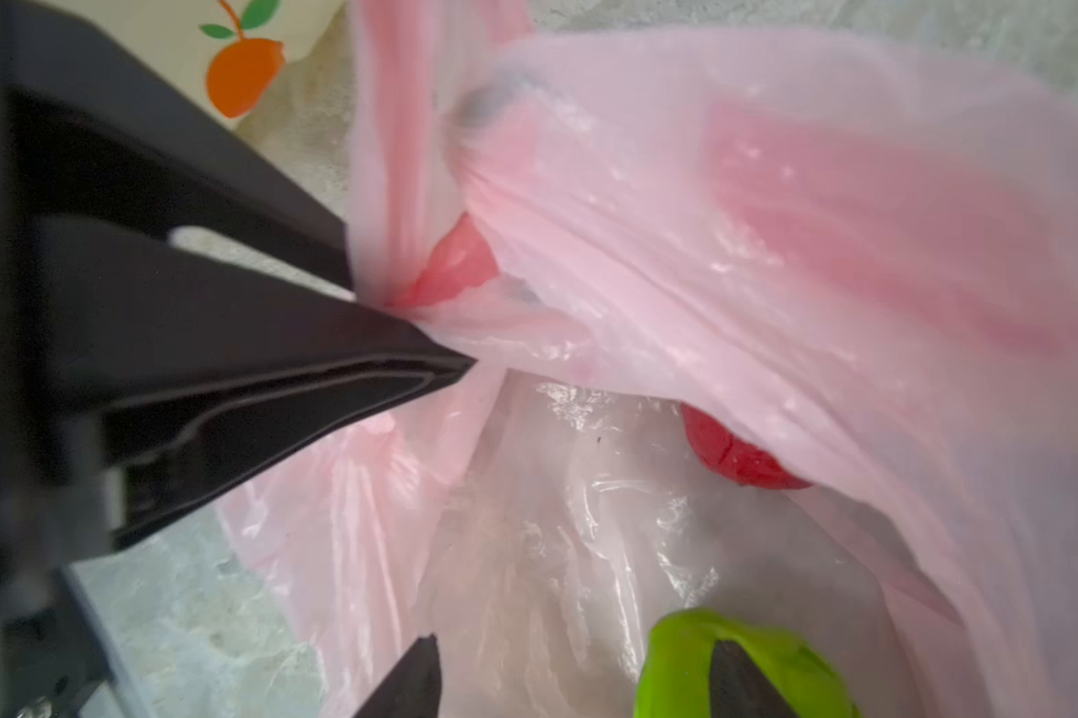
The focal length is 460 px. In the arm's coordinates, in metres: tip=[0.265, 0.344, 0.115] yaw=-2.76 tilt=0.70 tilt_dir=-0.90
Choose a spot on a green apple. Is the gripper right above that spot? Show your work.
Green apple: at (672, 695)
Where the gripper would land: (643, 586)
Offset right in the image ≈ 0.014 m
Offset up in the image ≈ -0.024 m
Image right, in the arm's axes = (cos(yaw), sin(yaw)) = (cos(-2.76), sin(-2.76)) = (-0.928, -0.372)
Image up, in the arm's axes = (-sin(yaw), cos(yaw)) = (0.372, -0.928)
Move = offset right × image right + offset up × image up = 0.014 × (-0.928, -0.372) + (-0.024) × (0.372, -0.928) = (-0.022, 0.017) m
Goal = tip + move = (0.265, 0.344) + (-0.022, 0.017) = (0.243, 0.361) m
Distance to move = √((-0.022)² + 0.017²) = 0.028 m
Lined up (within 0.02 m)? 0.028 ≥ 0.02, so no
